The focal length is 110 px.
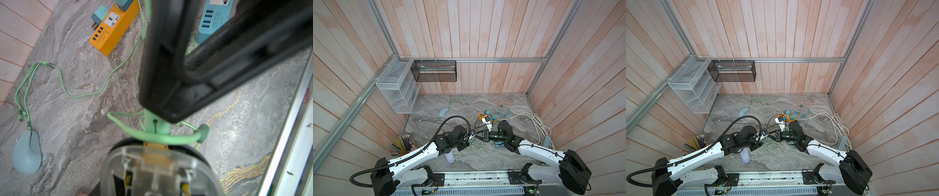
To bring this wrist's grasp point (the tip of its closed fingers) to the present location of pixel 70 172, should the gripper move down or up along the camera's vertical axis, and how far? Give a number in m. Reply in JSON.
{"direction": "down", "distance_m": 0.111}

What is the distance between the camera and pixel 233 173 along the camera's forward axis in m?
0.187

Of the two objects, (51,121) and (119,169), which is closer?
(119,169)

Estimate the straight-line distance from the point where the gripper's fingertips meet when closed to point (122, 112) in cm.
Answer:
17.9

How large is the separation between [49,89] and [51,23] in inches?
9.06

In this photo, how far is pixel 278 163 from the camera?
0.174 meters

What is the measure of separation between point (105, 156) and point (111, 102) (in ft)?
0.381

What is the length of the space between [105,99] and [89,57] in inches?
5.23

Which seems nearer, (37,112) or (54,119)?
(54,119)

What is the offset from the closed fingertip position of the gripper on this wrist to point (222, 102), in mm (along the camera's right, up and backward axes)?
(130, 46, -115)

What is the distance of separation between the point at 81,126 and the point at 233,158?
13.13 inches

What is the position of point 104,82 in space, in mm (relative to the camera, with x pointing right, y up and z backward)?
(-128, 43, -284)

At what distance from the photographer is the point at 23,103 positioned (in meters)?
0.343

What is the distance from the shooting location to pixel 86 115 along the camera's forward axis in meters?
0.278

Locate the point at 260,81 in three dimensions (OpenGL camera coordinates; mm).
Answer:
(197, 33, -201)

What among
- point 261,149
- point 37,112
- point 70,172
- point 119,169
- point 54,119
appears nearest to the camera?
point 119,169

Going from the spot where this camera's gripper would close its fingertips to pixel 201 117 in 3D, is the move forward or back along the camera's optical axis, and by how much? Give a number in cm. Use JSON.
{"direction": "forward", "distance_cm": 11.9}

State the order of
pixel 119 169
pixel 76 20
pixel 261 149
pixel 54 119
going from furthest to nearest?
pixel 76 20
pixel 54 119
pixel 261 149
pixel 119 169

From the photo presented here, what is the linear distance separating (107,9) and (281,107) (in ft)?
1.413

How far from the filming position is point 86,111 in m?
0.280

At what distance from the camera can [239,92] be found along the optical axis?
0.677ft

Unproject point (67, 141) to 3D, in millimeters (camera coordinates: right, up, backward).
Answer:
(-218, -98, -279)

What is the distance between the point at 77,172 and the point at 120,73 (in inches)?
9.52

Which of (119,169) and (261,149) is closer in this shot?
(119,169)

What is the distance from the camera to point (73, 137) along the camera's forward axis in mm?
276

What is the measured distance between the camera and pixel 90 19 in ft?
1.109

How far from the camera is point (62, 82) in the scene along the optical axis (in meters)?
0.319
